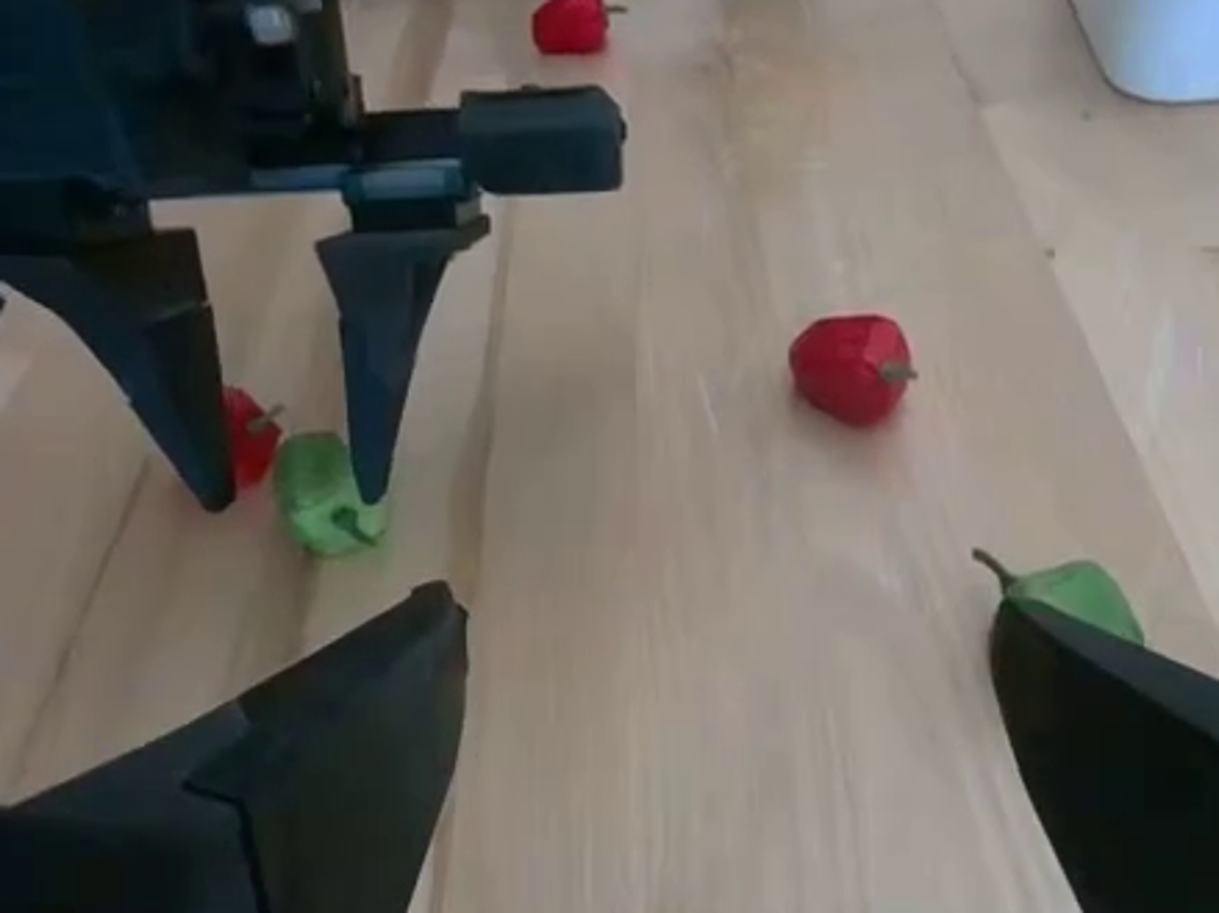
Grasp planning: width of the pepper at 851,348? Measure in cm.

3.4

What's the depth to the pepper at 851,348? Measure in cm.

25.5

